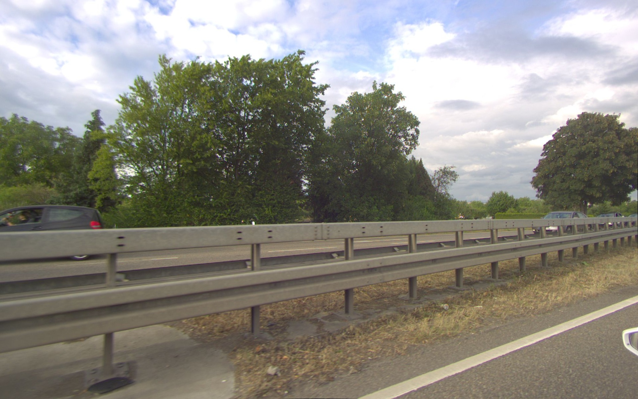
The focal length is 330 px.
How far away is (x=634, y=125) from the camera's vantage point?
3950 centimetres

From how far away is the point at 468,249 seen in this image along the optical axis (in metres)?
5.30

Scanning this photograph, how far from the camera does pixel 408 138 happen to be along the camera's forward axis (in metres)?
24.7

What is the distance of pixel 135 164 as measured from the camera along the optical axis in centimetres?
1780

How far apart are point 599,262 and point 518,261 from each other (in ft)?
9.25

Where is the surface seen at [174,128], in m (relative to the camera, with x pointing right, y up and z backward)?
(-7.06, 3.41, -15.74)

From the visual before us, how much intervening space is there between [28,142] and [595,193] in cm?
6831

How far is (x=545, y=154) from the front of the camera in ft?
139

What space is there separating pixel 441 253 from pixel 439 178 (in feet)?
82.5

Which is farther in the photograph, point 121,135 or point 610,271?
point 121,135

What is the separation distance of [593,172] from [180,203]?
45.3 metres

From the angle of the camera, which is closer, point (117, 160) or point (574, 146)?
point (117, 160)

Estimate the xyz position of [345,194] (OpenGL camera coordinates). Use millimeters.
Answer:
(1674, 501, -22851)

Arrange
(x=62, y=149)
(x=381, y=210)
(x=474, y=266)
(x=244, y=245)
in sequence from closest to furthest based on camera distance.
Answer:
1. (x=244, y=245)
2. (x=474, y=266)
3. (x=381, y=210)
4. (x=62, y=149)

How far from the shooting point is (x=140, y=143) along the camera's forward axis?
15.3 m

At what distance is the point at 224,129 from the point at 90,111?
41.7 feet

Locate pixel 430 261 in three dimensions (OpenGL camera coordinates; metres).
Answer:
(1.59, -0.83, -4.76)

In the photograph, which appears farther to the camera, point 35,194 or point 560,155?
point 560,155

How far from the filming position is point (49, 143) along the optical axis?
38049 millimetres

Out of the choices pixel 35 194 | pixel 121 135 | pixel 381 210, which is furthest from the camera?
pixel 35 194

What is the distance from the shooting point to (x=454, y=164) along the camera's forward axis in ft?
89.3

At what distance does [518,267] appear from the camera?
751cm

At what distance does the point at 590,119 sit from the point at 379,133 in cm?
3519
